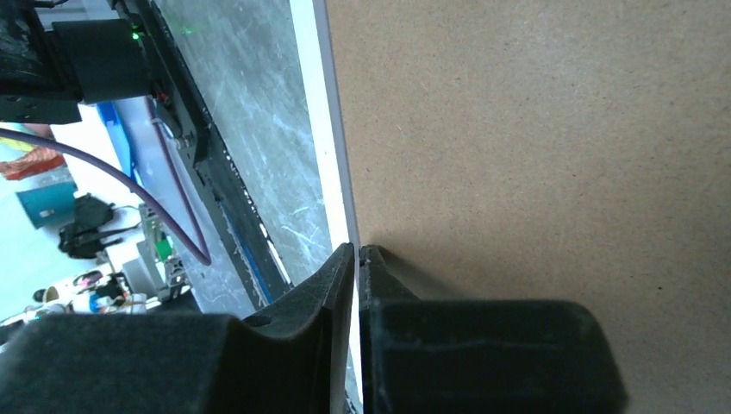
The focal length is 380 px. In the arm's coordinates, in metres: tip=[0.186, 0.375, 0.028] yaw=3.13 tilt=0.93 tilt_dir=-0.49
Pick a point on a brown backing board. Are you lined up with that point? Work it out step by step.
Brown backing board: pixel (536, 112)
Spot straight below the gripper: (370, 246)
Gap right in the image ~ 0.057 m
Gap up in the image ~ 0.066 m
Image right, in the arm's axes = (cos(yaw), sin(yaw)) = (cos(3.13), sin(3.13)) = (-1.000, 0.012)
Image up, in the arm's axes = (-sin(yaw), cos(yaw)) = (-0.012, -1.000)
Move = gap right * image right + gap up * image up = 0.057 * (-1.000, 0.012) + 0.066 * (-0.012, -1.000) = (-0.058, -0.065) m
New position = tip + move = (0.186, 0.375) + (-0.058, -0.065) = (0.128, 0.310) m
Length of the move = sqrt((-0.058)**2 + (-0.065)**2) = 0.087 m
Lined up (within 0.02 m)? 0.087 >= 0.02, so no
